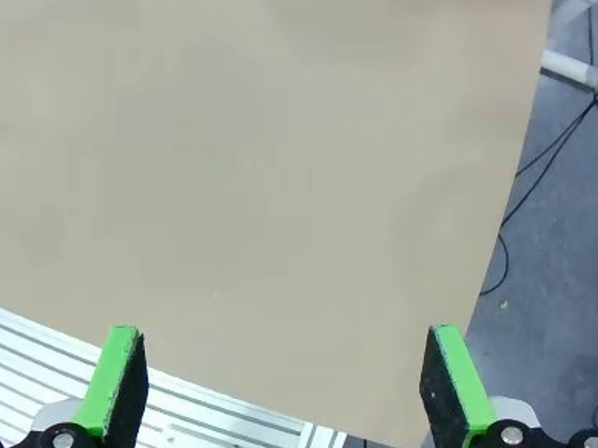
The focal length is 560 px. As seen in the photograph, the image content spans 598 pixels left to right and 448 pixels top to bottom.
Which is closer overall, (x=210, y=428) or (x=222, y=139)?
(x=222, y=139)

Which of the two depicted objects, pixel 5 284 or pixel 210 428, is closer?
pixel 5 284

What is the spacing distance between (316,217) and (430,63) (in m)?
0.212

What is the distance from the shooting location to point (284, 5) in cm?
59.1

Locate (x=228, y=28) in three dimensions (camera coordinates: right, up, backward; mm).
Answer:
(-77, 218, -592)

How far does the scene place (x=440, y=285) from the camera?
0.586m

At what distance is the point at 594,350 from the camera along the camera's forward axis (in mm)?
1476

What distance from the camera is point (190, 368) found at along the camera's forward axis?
59.1 centimetres

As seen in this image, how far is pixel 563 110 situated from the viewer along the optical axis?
4.842 feet

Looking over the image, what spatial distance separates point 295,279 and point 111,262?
203mm

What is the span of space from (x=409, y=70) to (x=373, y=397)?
0.360 metres

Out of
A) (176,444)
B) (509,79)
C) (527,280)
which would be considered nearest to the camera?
(509,79)

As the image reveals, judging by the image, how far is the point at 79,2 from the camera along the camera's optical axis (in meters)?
0.595

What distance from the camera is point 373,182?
0.588 metres

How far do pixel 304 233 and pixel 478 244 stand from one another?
190 millimetres

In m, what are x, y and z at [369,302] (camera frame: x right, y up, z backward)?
(0.075, -0.084, -0.588)

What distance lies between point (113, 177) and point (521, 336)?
127.8 cm

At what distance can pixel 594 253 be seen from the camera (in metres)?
1.476

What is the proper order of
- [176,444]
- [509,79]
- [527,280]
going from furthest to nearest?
[527,280] → [176,444] → [509,79]

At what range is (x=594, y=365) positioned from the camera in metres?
1.476

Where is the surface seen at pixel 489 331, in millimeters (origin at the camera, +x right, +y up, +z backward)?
(534, -303, -1485)

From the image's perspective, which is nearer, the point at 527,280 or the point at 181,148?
the point at 181,148

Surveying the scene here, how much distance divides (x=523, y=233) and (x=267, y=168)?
111.4cm
